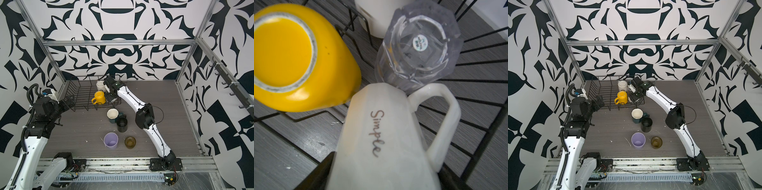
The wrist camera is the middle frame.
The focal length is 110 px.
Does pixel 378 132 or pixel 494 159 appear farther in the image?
pixel 494 159

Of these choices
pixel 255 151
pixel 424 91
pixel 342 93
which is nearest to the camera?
pixel 424 91

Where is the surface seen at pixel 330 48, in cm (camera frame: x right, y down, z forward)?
(-3.5, -3.1, 7.6)

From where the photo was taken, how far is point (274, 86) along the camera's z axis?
0.229 feet

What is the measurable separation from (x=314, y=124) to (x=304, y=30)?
16.6 centimetres

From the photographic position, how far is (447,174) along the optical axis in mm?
59

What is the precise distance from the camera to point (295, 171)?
19.0cm

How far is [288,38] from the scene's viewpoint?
7.0 centimetres

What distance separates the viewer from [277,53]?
69 millimetres

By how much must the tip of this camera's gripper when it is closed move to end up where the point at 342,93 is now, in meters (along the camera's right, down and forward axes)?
(-0.041, -0.052, 0.014)

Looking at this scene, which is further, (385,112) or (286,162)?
(286,162)

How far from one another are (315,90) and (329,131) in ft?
0.472

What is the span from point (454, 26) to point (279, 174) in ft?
1.030

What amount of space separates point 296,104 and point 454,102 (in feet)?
0.360

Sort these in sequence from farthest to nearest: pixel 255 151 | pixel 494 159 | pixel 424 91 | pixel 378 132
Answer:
pixel 494 159 → pixel 255 151 → pixel 424 91 → pixel 378 132

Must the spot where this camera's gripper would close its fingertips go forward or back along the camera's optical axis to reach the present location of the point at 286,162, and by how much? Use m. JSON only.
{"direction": "forward", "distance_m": 0.095}

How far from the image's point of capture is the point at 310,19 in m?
0.075

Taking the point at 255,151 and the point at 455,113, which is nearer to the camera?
the point at 455,113

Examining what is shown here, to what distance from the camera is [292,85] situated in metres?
0.070

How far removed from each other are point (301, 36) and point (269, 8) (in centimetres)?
3.1

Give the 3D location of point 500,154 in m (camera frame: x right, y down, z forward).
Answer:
(0.241, 0.111, 0.209)

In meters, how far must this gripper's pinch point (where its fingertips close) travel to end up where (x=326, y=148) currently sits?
0.145

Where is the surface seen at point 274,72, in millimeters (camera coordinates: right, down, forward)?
(-68, -13, 69)

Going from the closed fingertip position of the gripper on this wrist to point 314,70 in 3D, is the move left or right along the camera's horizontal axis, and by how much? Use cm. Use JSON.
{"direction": "left", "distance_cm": 4.6}

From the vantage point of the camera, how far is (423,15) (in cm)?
8.0

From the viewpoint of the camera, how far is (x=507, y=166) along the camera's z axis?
209 mm
